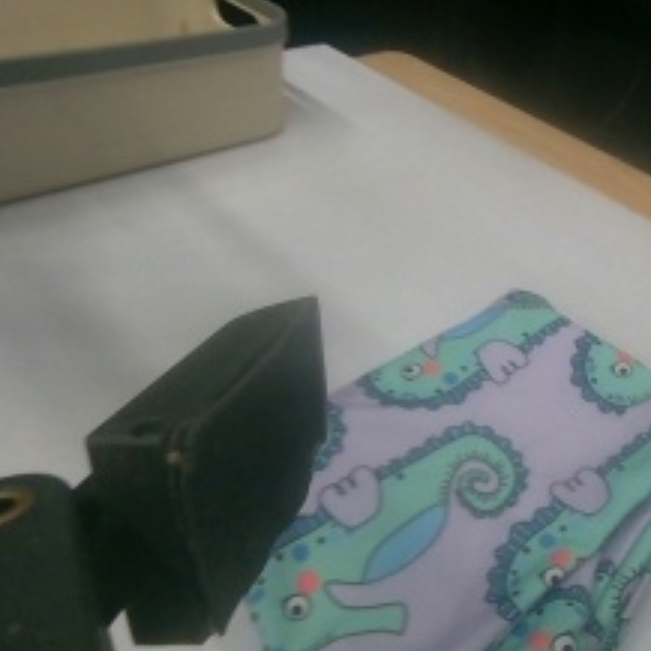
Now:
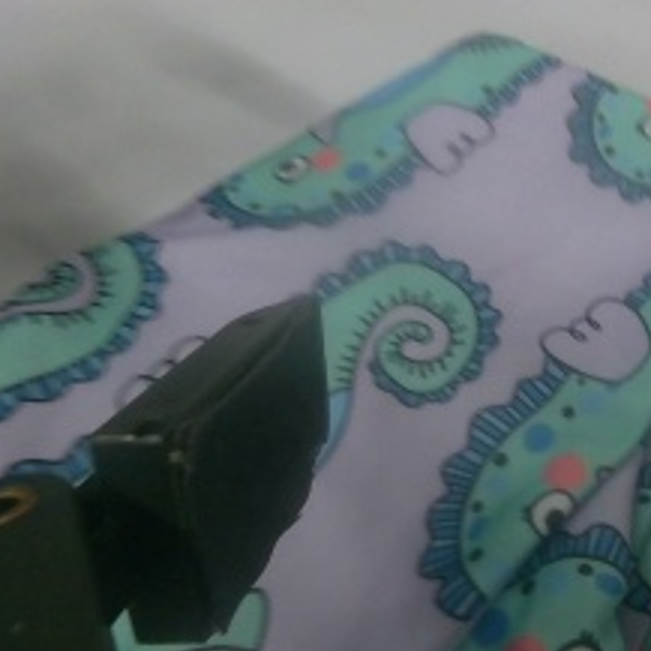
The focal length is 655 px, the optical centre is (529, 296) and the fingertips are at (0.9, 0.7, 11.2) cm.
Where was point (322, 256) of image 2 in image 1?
[430, 427]
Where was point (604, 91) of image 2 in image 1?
[593, 344]
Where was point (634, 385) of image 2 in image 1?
[599, 516]
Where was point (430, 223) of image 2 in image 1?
[491, 413]
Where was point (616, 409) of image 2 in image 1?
[589, 528]
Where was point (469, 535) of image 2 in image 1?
[511, 585]
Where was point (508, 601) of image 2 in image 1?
[530, 618]
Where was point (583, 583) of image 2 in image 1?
[568, 610]
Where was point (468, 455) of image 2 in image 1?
[509, 547]
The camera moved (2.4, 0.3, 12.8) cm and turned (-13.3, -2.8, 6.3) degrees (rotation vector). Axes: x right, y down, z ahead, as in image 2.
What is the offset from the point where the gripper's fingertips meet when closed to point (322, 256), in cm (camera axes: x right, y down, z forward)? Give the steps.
Match in image 1: (430, 427)
Lens distortion: small
Without the rotation = (430, 427) rotated by (13.3, 2.8, -6.3) degrees = (471, 281)
Shift in x = 471 − 322 = 149 px
Pixels from centre = 471 − 529 = -58 px
Depth = (focal length × move right − pixels from centre × move ahead) / shift = (655 × 2.4 − (-58) × 12.8) / 149 = (1572 − (-742.4)) / 149 = 2314.4 / 149 = 15.5 cm
Right of the camera = (x − centre x) × depth / focal length = (322 − 529) × 15.5 / 655 = -4.9 cm
Down from the camera = (y − centre y) × depth / focal length = (256 − 296) × 15.5 / 655 = -0.9 cm
From the fingertips = (right, down, depth) − fingertips = (-4.9, -0.9, 15.5) − (0.9, 0.7, 11.2) = (-5.8, -1.6, 4.3) cm
Between the fingers? no
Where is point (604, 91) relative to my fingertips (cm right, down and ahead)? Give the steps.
Match in image 1: (593, 344)
Lens distortion: small
Without the rotation = (593, 344) rotated by (13.3, 2.8, -6.3) degrees = (623, 182)
Shift in y = 182 − 91 = 91 px
Pixels from centre = 182 − 296 = -114 px
Depth = (focal length × move down − pixels from centre × move ahead) / shift = (655 × 0.3 − (-114) × 12.8) / 91 = (196.5 − (-1459.2)) / 91 = 1655.7 / 91 = 18.2 cm
Right of the camera = (x − centre x) × depth / focal length = (604 − 529) × 18.2 / 655 = 2.1 cm
Down from the camera = (y − centre y) × depth / focal length = (91 − 296) × 18.2 / 655 = -5.7 cm
From the fingertips = (right, down, depth) − fingertips = (2.1, -5.7, 18.2) − (0.9, 0.7, 11.2) = (1.2, -6.4, 7.0) cm
Between the fingers? no
